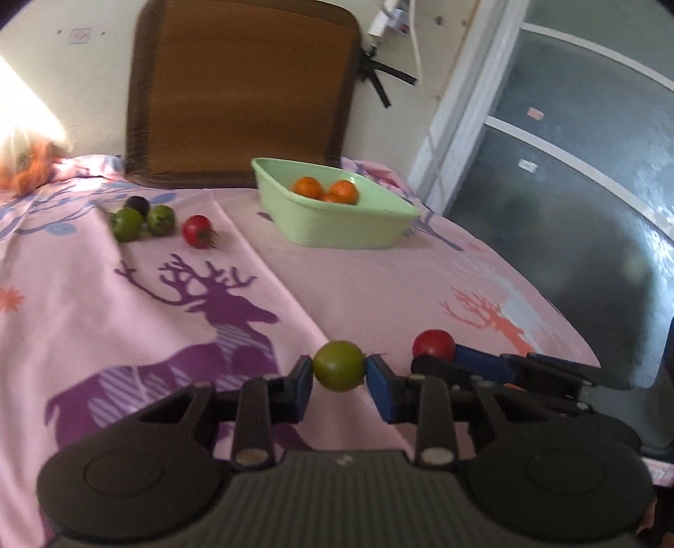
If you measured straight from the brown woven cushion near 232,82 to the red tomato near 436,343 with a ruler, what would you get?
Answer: 18.0 inches
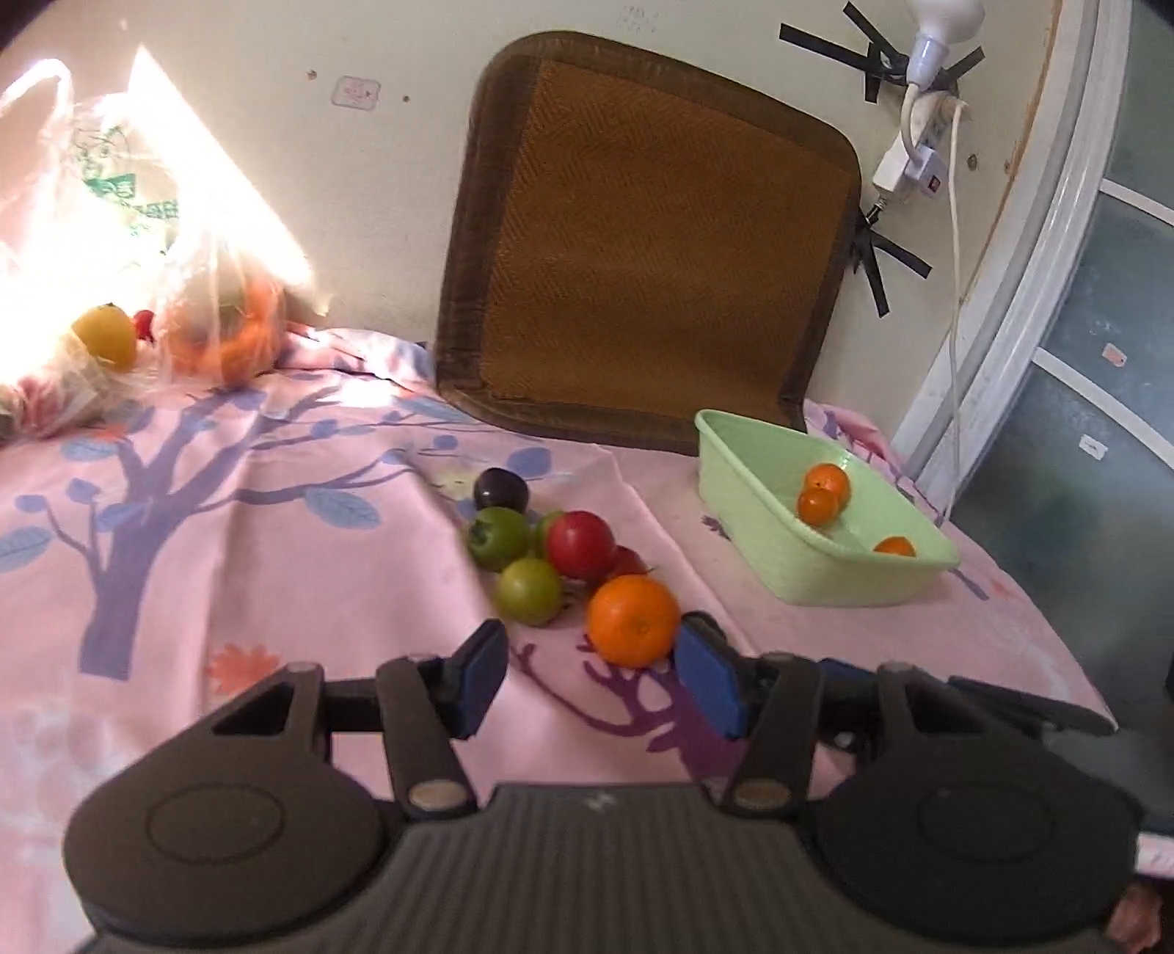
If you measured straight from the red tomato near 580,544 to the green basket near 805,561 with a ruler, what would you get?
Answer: 5.2 inches
